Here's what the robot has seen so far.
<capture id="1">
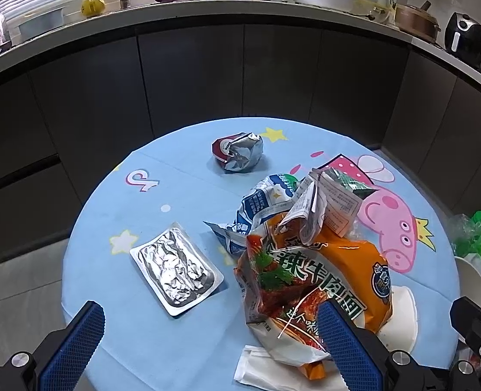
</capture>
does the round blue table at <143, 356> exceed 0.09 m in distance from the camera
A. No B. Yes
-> B.
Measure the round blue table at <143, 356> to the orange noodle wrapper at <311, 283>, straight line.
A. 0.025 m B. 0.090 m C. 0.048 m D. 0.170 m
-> D.
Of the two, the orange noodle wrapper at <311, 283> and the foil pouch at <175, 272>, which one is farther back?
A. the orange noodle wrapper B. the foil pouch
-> B.
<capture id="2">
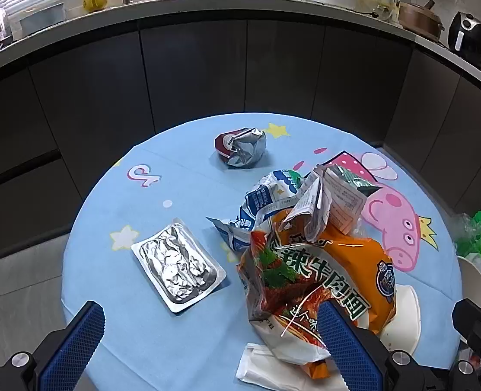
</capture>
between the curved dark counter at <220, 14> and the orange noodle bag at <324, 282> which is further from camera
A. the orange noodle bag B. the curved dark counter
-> B.
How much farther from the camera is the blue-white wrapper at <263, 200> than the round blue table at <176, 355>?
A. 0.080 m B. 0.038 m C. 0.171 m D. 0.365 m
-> A.
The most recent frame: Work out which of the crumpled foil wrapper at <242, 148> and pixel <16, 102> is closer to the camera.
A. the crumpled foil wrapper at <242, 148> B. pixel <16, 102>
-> A.
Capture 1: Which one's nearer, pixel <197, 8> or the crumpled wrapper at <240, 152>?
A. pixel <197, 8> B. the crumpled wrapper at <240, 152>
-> B.
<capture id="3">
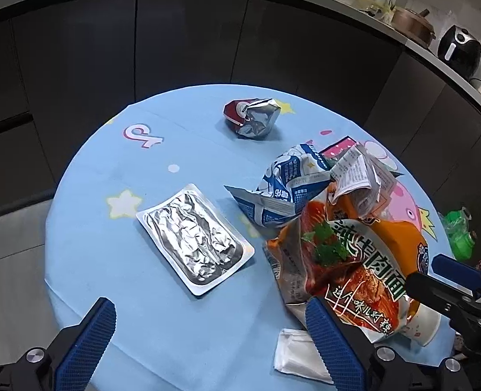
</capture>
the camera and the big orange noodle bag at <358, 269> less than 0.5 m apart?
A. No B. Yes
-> B.
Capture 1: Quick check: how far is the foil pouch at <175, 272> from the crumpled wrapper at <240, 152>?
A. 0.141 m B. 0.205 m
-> B.
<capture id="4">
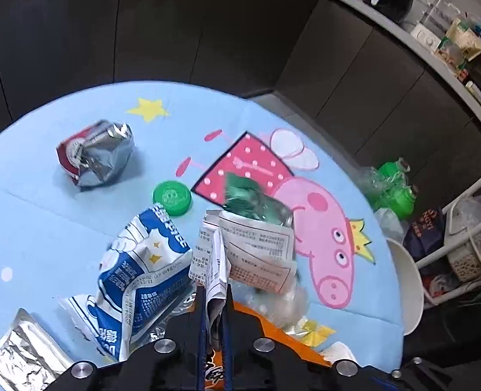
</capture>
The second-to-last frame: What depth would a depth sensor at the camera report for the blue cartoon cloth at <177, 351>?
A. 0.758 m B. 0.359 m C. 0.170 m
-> C.
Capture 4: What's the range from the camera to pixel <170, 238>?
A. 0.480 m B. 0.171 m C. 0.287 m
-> B.
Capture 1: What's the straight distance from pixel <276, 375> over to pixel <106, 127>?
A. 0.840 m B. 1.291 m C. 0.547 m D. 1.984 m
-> A.
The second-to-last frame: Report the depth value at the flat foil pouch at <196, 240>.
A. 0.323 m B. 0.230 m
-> B.
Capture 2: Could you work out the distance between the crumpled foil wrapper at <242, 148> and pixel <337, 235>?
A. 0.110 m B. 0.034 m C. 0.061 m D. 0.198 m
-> D.
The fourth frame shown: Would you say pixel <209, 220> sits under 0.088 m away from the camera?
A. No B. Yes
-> A.
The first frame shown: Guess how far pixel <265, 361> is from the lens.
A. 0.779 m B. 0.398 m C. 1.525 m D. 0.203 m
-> D.
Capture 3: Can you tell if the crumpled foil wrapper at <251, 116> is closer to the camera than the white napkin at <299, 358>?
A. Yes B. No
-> B.
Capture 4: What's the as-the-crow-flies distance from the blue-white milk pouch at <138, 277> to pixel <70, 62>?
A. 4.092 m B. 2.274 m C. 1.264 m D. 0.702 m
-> D.
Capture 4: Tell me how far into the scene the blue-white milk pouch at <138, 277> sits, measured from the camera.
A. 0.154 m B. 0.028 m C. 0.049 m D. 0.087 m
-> A.
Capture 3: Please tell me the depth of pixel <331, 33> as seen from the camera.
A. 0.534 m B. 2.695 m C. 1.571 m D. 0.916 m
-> D.
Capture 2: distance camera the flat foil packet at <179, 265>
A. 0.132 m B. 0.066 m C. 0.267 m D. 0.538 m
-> C.
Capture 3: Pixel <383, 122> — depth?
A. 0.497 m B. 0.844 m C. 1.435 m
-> C.
